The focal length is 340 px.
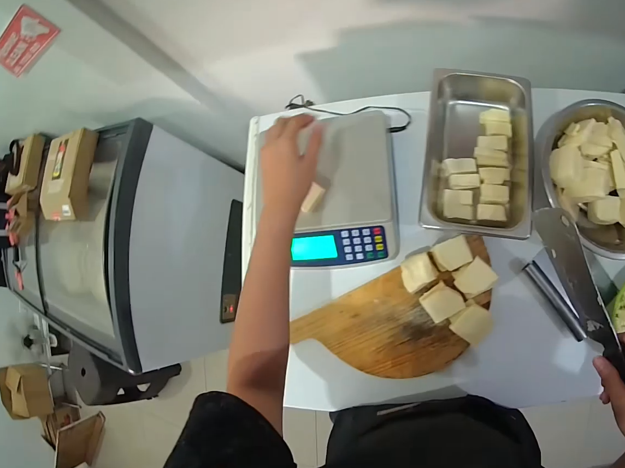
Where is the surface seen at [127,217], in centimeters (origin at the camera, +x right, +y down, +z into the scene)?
(-48.6, -4.2, 77.8)

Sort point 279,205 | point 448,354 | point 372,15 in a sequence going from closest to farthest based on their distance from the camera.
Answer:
point 279,205, point 448,354, point 372,15

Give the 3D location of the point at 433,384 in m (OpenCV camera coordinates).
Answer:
(0.174, 0.230, 0.446)

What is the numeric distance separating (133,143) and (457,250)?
32.22 inches

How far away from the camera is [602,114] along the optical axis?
350 millimetres

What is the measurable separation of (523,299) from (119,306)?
2.925ft

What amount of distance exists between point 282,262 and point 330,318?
181 mm

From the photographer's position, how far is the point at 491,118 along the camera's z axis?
18.15 inches

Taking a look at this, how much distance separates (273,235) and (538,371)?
0.554 metres

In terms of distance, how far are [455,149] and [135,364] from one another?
930 mm

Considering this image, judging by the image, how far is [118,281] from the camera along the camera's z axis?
0.748 m

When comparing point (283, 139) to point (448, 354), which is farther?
point (448, 354)

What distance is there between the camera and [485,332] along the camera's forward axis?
410 millimetres

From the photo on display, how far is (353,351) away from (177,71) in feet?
2.404

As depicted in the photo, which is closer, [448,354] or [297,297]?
[448,354]

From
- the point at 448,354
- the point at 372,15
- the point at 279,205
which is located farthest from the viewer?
the point at 372,15

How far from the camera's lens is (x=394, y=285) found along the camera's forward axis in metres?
0.492

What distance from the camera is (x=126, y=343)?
0.766m

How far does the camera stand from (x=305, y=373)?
1.711ft

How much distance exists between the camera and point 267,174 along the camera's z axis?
0.399 metres

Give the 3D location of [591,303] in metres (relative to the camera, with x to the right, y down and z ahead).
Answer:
(0.238, 0.063, 0.211)

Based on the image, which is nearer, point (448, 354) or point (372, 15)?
point (448, 354)

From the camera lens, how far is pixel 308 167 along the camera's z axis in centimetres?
40.0
